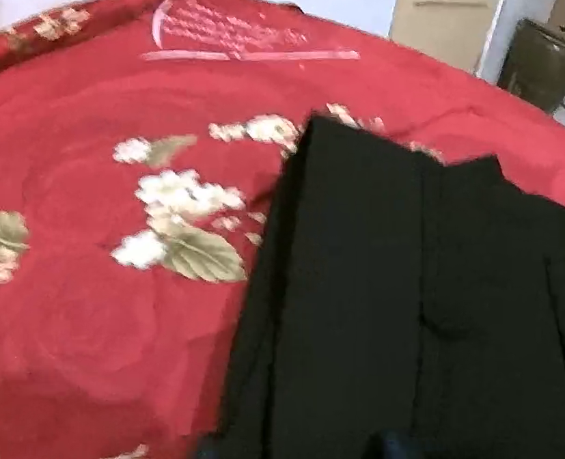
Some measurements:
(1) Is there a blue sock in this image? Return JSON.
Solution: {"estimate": false}
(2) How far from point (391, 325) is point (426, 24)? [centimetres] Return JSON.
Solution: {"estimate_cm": 110.5}
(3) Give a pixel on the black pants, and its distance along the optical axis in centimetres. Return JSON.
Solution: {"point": [450, 339], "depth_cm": 13.1}
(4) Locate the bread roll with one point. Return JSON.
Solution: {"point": null}
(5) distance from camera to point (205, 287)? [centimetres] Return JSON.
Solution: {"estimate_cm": 16.9}
